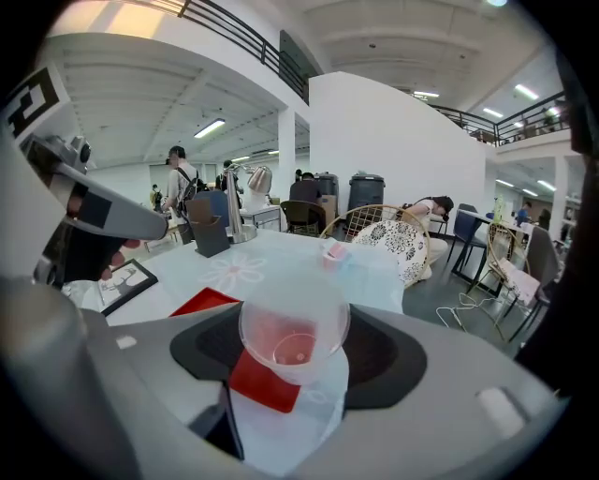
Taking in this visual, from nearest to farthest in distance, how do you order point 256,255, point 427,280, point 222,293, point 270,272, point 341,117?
point 222,293, point 270,272, point 256,255, point 427,280, point 341,117

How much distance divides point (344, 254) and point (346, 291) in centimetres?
7.6

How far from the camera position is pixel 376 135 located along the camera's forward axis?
2143 mm

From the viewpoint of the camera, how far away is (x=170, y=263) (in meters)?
0.310

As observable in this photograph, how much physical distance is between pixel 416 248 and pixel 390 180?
2.375 meters

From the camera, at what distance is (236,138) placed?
3754mm

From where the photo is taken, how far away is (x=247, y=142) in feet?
13.950

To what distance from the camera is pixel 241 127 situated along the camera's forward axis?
3140 mm

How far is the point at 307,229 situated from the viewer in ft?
5.604

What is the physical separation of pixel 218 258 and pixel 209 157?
6.131 meters

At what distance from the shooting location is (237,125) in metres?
2.983

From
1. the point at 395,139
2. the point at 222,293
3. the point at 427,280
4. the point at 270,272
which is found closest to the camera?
the point at 222,293

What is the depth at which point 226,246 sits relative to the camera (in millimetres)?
401

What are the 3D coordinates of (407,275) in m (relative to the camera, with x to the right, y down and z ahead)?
(0.436, 0.153, 0.473)

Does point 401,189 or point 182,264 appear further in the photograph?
point 401,189

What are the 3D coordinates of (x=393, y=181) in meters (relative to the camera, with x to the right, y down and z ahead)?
(1.757, -1.019, 2.228)

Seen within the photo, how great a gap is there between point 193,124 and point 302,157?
3461mm

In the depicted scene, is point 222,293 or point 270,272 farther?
point 270,272

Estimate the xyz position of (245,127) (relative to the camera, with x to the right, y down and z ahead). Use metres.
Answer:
(-1.388, -2.900, 3.074)

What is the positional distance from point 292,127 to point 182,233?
2.514 metres

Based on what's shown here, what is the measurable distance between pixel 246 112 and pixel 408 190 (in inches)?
146.16

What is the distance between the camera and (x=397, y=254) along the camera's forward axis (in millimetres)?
573

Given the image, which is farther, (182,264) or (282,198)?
(282,198)
